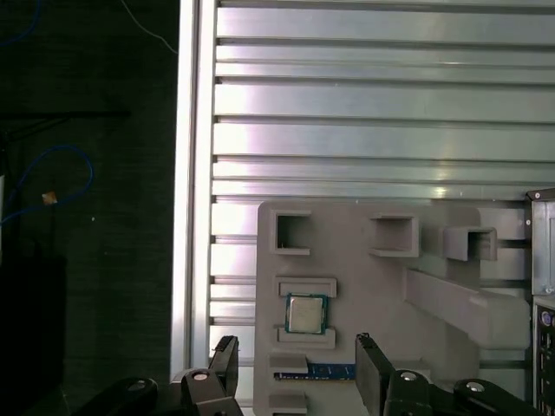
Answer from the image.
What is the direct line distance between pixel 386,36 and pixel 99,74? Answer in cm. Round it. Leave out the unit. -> 118
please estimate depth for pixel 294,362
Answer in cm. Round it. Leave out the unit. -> 31
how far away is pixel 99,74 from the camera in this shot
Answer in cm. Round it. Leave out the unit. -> 121
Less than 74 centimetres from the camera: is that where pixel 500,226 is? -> yes
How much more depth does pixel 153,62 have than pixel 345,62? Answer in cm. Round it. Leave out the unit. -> 86
